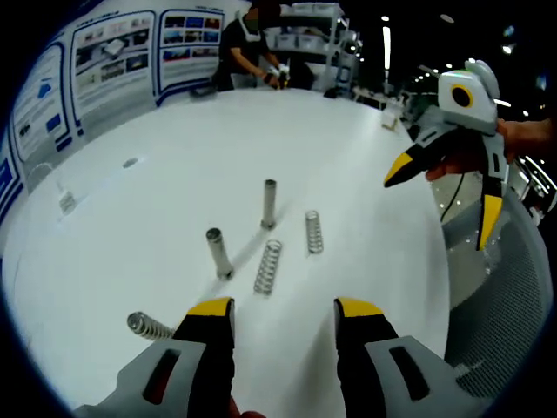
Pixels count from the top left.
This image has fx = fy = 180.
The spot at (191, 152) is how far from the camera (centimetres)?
31.9
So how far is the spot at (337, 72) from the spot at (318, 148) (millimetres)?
3138
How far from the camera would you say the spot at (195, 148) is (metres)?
0.333
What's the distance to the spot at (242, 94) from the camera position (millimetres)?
905
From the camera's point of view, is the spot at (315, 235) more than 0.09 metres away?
Yes.
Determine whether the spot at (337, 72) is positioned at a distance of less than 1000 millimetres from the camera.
No.
